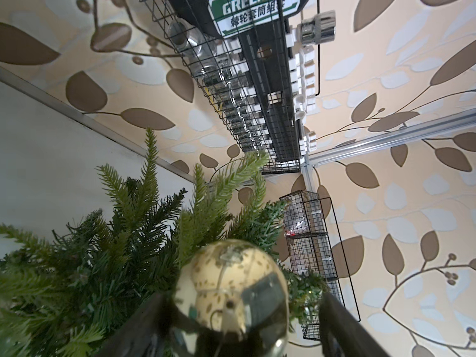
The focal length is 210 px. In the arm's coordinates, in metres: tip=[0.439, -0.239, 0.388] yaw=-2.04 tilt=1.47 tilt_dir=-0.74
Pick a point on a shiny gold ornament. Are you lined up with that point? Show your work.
Shiny gold ornament: at (233, 299)
Spot straight below the gripper: (71, 330)
Gap right in the picture: about -0.028 m, ignoring height (the point only appears right of the landing spot because of the viewpoint)
Gap up in the picture: about -0.009 m, ignoring height (the point only appears above the landing spot because of the viewpoint)
Picture right, in the arm's axes = (cos(yaw), sin(yaw)) = (cos(-2.04), sin(-2.04)) = (-0.452, -0.892)
Picture up, in the arm's axes = (-sin(yaw), cos(yaw)) = (0.892, -0.452)
Move = gap right * picture right + gap up * picture up = -0.028 * (-0.452, -0.892) + (-0.009) * (0.892, -0.452) = (0.005, 0.029) m
New position = tip + move = (0.439, -0.239) + (0.005, 0.029) = (0.444, -0.210) m
Length of the move = sqrt(0.005^2 + 0.029^2) = 0.029 m
Lined up (within 0.02 m)? 0.029 >= 0.02, so no
